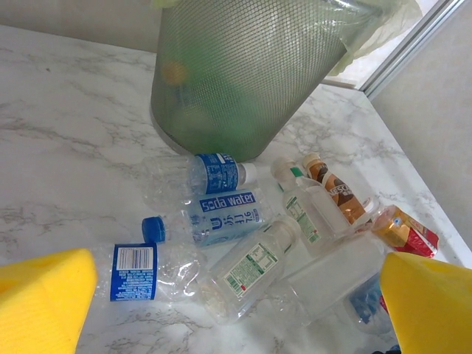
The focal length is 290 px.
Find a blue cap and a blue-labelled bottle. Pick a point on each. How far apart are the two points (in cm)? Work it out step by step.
Blue cap: at (153, 228), depth ≈ 32.0 cm
Blue-labelled bottle: at (212, 219), depth ≈ 33.9 cm
Difference across the image ≈ 6.5 cm
Depth difference = 33.9 − 32.0 = 1.9 cm
Distance = √(difference across the image² + depth difference²) = √(6.5² + 1.9²) = 6.8 cm
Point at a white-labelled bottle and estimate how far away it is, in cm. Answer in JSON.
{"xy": [238, 280], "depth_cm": 30.4}
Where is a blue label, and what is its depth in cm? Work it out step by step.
Position in the image: (135, 261)
Edge pixels: (133, 244), (133, 299)
Apparent size = 299 − 244 = 55 px
True size ≈ 5.2 cm
Depth = focal length × true size ÷ apparent size = 290 × 5.2 ÷ 55 = 27.4 cm
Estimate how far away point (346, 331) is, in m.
0.386
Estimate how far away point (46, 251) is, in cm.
30.2
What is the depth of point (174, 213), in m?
0.353
